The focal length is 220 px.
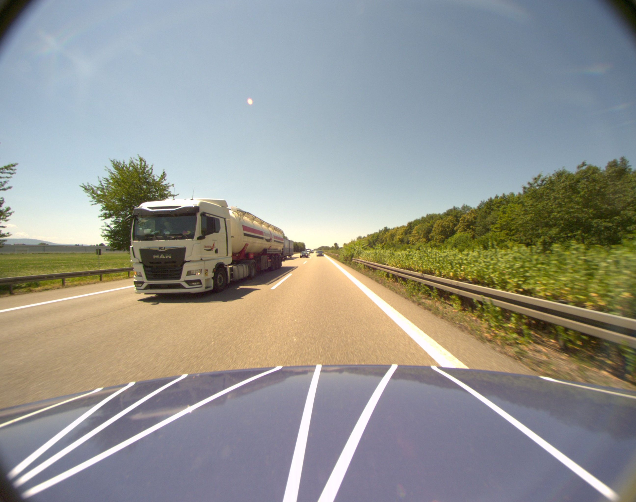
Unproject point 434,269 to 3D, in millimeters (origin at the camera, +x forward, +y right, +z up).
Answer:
(6511, 3368, -464)

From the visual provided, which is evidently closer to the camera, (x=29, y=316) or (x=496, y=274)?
(x=496, y=274)

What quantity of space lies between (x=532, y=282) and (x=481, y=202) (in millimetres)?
69961

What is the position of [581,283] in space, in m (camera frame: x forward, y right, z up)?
(3.30, 3.87, -0.45)

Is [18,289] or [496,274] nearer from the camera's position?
[496,274]

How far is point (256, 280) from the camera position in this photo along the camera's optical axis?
12.8 m

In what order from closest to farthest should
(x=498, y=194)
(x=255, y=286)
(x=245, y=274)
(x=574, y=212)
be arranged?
(x=255, y=286) → (x=245, y=274) → (x=574, y=212) → (x=498, y=194)

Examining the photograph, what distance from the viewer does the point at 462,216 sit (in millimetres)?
66472

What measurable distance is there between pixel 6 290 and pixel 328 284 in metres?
15.8

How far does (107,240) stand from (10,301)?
55.2ft

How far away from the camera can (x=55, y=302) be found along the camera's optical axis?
324 inches

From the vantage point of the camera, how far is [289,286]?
10.6 meters

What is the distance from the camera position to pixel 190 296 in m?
7.62

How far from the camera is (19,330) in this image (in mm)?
5174

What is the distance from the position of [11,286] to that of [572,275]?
59.8 feet

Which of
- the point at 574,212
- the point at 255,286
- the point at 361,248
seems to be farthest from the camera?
the point at 574,212

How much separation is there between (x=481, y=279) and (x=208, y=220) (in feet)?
26.7

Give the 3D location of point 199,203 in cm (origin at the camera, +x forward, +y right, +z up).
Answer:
(847, -455, 189)

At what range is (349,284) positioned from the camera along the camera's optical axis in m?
10.5

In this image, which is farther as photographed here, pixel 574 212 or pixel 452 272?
pixel 574 212

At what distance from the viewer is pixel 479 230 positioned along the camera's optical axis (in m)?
54.9

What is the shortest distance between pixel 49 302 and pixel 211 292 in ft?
20.5

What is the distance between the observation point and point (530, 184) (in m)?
32.6
